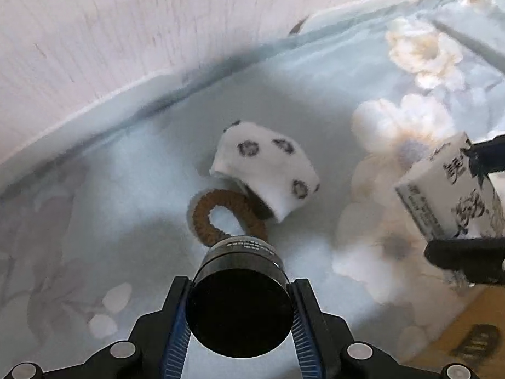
Query: For a loop over y counting up from 0 in top-left-origin pixel coordinates, which is reached first, the black round jar or the white spotted sock at pixel (x=269, y=173)?
1: the black round jar
2: the white spotted sock
Result: 2
Query: Suppose a person claims the white spotted sock at pixel (x=269, y=173) is closer to the lens than the black round jar. Is that person wrong or right?
1: wrong
2: right
Result: 1
